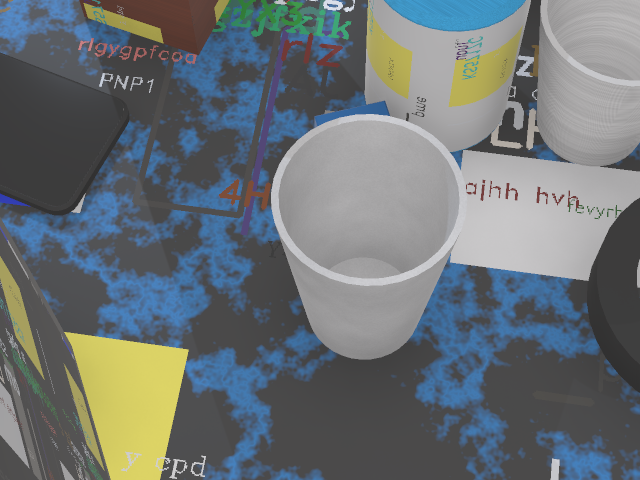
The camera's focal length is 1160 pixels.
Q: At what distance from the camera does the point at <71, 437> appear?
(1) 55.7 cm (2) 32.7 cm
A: 2
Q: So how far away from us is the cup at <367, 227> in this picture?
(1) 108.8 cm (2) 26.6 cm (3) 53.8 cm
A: 3
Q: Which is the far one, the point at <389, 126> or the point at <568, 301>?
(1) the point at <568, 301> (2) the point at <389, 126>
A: 1
